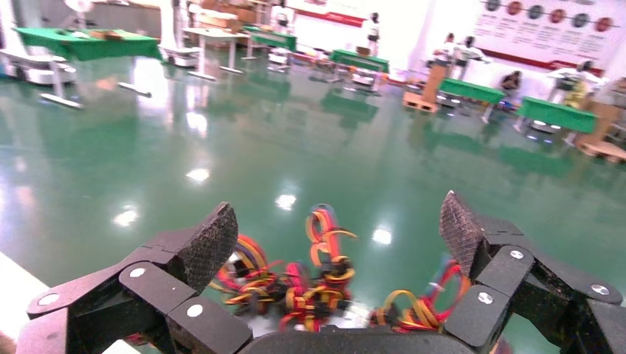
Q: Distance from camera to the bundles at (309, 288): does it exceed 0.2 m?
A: Yes.
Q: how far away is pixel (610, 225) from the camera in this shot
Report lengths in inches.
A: 107.9 in.
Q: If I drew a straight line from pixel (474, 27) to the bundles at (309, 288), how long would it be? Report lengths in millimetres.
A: 6794 mm.
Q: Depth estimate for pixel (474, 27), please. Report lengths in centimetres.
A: 578.5 cm.
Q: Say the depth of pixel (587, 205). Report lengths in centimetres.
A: 301.5 cm.
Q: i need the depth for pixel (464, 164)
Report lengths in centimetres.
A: 342.2 cm.
